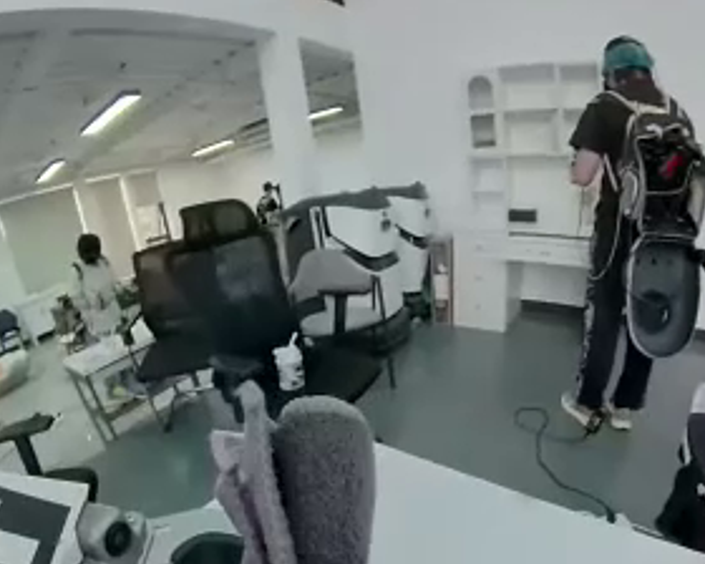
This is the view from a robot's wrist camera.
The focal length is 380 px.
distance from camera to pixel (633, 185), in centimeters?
The camera is 121.6 cm from pixel (633, 185).
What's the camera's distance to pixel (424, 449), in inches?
The camera is 60.9 in from pixel (424, 449).
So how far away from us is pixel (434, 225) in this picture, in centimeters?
Approximately 334.6 cm.
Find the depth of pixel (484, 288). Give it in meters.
Pixel (484, 288) sits about 2.747 m away.
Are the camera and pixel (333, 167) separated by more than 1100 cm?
No
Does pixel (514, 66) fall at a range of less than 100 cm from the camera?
No
